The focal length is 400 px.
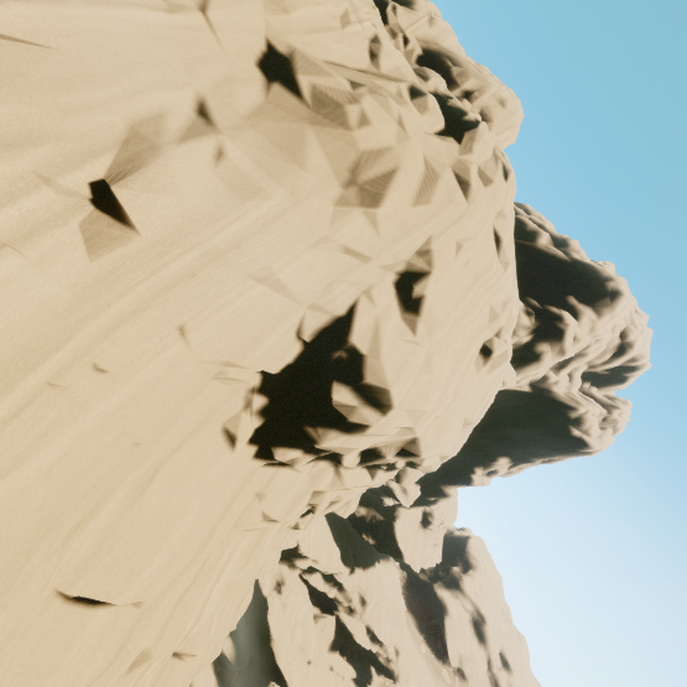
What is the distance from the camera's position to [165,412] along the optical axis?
7967 millimetres

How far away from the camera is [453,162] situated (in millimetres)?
11732

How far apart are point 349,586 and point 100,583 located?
44.7 meters

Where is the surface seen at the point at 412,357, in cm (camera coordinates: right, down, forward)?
(207, 38, 1159)

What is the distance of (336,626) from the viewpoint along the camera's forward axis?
45146 mm

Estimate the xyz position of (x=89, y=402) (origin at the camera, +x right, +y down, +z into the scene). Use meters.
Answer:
(-3.81, 0.88, 6.25)

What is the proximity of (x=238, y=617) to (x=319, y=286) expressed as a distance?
1665 centimetres

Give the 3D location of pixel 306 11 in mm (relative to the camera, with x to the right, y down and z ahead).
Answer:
(-949, -8691, 10012)

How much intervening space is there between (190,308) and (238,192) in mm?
2215

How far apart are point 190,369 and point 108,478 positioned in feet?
7.81

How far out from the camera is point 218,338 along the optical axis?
8.05m

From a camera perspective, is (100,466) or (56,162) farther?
(100,466)

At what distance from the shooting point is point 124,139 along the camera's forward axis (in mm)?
5554

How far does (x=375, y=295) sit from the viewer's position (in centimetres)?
1045

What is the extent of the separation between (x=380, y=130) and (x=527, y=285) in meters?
24.1

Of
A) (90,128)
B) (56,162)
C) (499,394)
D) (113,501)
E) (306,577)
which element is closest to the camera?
(56,162)

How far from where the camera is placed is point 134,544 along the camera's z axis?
8227 mm

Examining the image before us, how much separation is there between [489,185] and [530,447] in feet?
116

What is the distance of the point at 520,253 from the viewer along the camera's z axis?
98.5ft

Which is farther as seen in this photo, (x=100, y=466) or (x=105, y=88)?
(x=100, y=466)

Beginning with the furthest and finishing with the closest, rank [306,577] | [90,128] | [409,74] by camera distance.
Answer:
1. [306,577]
2. [409,74]
3. [90,128]

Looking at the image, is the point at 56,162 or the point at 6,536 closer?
the point at 56,162

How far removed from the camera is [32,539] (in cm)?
612
